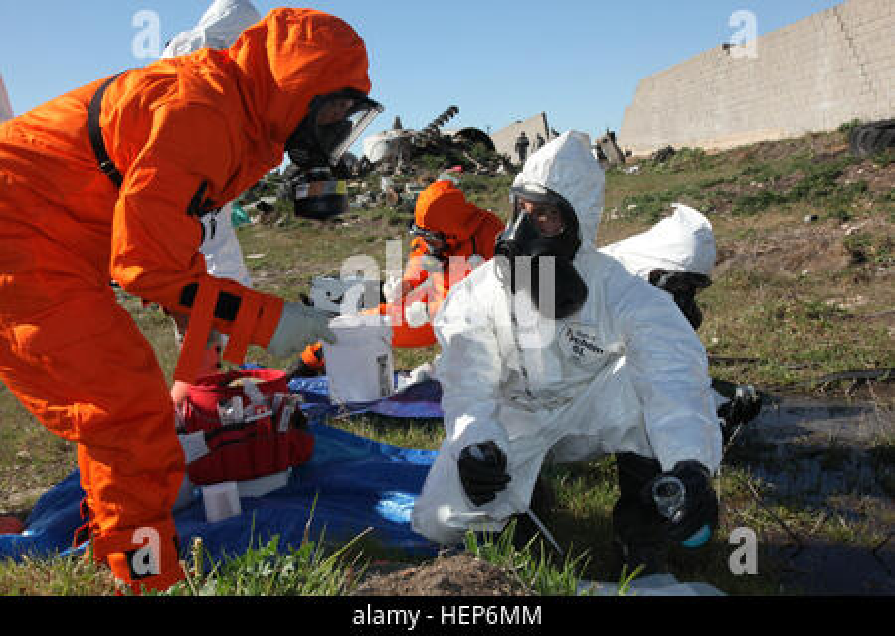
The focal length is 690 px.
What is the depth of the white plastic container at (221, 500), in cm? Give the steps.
Opposite edges: (217, 483), (224, 520)
Physical span ~ 15.6 cm
Span in pixels = sqrt((224 - 217)**2 + (520 - 483)**2) = 38 px
Depth = focal length * physical span / span in pixels = 690 * 15.6 / 38 = 283.3 cm
